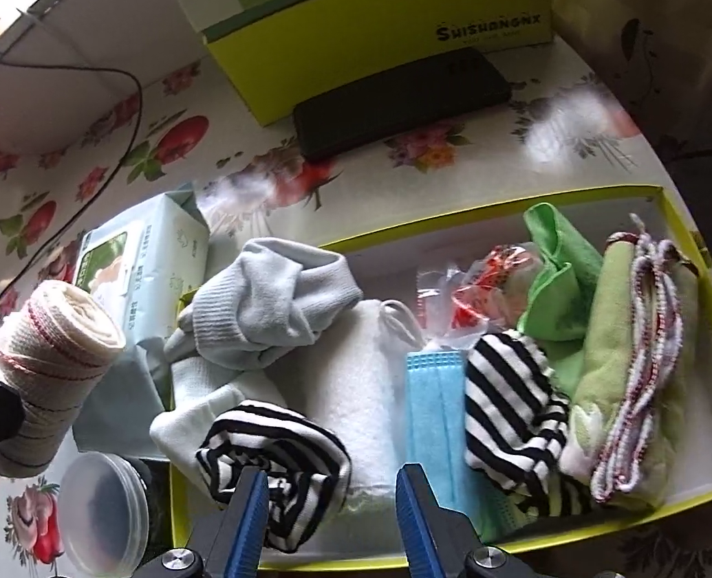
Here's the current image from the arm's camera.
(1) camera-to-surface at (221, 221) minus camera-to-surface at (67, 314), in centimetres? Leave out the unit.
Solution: 19.8
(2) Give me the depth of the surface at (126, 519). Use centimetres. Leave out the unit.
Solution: 16.0
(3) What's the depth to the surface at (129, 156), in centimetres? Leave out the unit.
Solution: 41.8
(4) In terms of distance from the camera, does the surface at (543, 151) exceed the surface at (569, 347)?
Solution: yes
